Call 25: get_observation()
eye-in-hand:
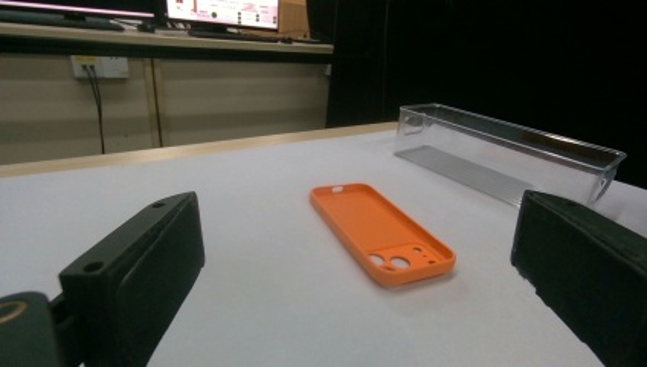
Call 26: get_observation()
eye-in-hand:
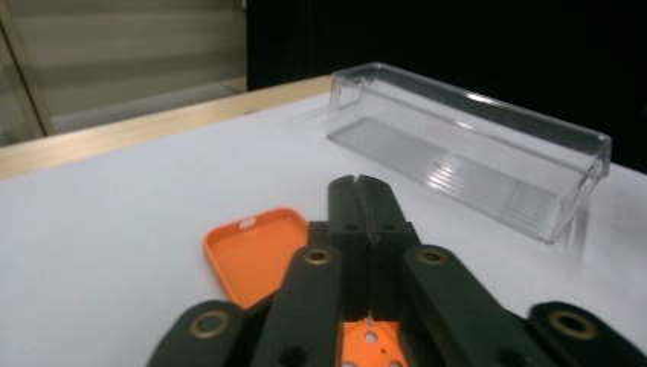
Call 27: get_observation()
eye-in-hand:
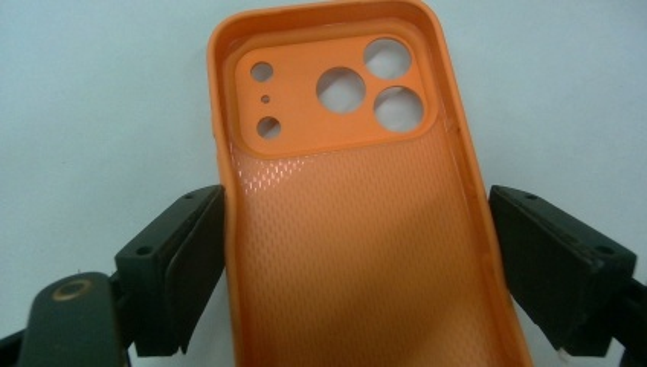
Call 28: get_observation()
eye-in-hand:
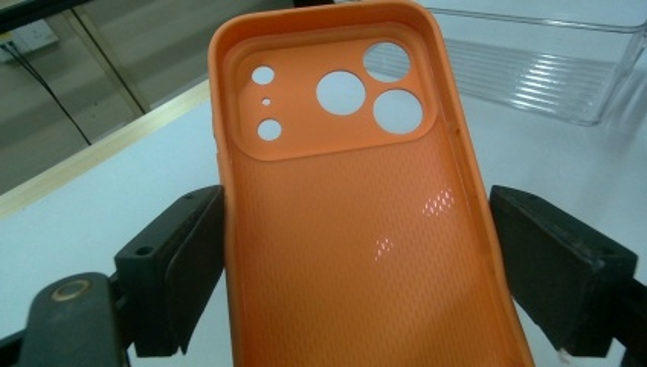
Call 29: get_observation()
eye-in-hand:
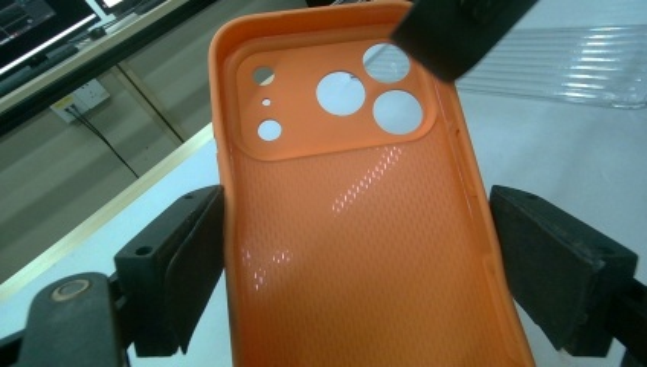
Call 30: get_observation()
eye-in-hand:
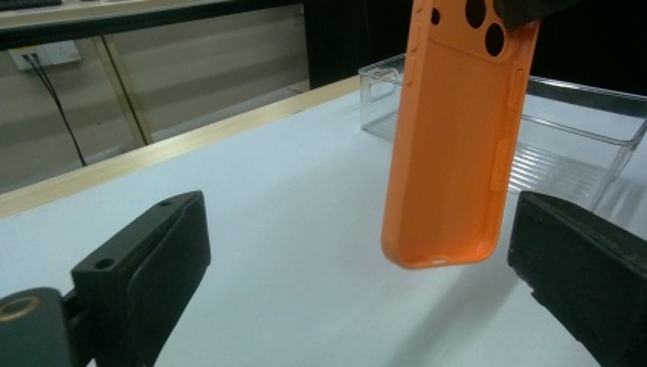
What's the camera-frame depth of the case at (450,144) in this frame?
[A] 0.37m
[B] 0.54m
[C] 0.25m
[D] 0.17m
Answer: [D]
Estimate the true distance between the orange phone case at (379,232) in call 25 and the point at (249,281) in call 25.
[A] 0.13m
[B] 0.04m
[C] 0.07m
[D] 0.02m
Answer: [A]
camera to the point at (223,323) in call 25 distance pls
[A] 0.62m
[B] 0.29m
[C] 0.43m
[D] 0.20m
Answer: [D]
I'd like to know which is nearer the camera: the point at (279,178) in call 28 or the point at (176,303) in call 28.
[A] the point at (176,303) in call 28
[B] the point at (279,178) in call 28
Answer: [A]
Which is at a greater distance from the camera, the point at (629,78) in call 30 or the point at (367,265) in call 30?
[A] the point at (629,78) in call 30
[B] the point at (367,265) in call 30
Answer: [A]
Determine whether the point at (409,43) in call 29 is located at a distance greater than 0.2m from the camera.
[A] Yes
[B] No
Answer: [B]
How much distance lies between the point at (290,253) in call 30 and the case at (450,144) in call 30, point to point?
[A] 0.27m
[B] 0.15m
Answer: [B]
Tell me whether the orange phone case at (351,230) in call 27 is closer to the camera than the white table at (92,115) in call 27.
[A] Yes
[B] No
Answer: [A]
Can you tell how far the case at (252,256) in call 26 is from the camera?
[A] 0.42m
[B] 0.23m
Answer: [B]
